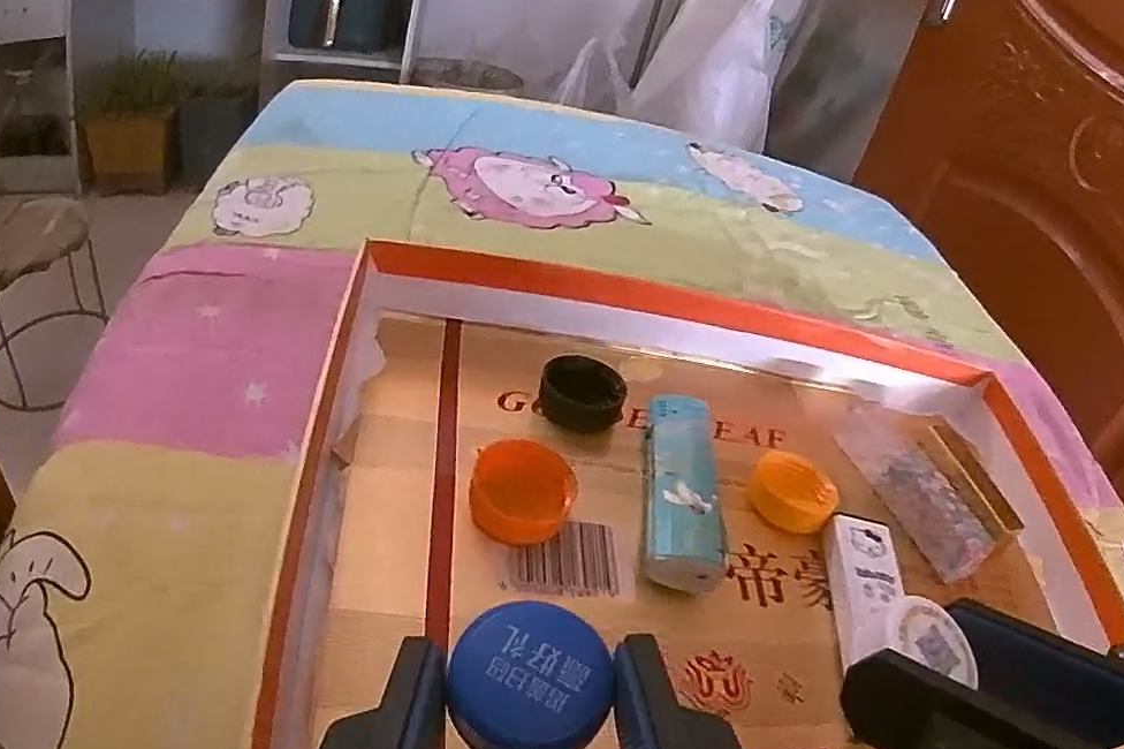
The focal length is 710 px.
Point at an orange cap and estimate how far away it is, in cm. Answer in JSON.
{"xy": [523, 486], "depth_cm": 20.1}
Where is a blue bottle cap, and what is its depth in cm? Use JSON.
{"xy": [529, 695], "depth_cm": 11.3}
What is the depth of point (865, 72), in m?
1.213
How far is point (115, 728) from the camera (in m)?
0.140
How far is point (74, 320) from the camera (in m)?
1.152
